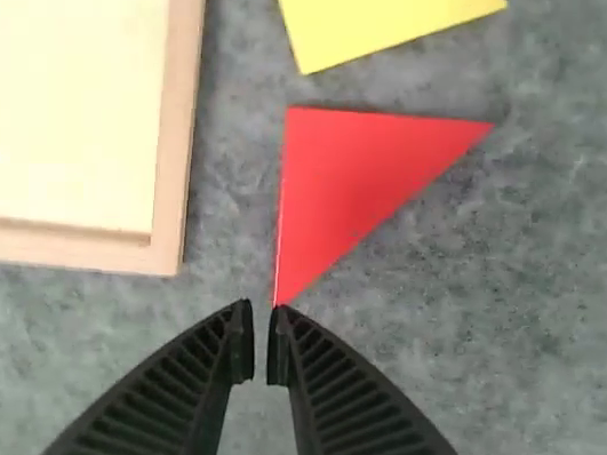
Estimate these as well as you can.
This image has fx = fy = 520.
[INFO] camera range to the spot at pixel (14, 318): 181mm
[INFO] the spot at pixel (86, 439) camera distance: 81mm
[INFO] Distance (the yellow triangle located at (376, 7), the spot at pixel (14, 318)): 164mm
[INFO] the red triangle located at (348, 186) to the spot at pixel (168, 318) dist: 80mm
[INFO] the yellow triangle located at (376, 7) camera distance: 168mm
[INFO] the spot at pixel (356, 52) vs the spot at pixel (394, 351) nearer camera: The spot at pixel (356, 52)
[INFO] the spot at pixel (201, 122) to the spot at pixel (356, 52) straight line: 56mm
[INFO] direct distance the spot at pixel (394, 351)–the spot at pixel (167, 392): 121mm
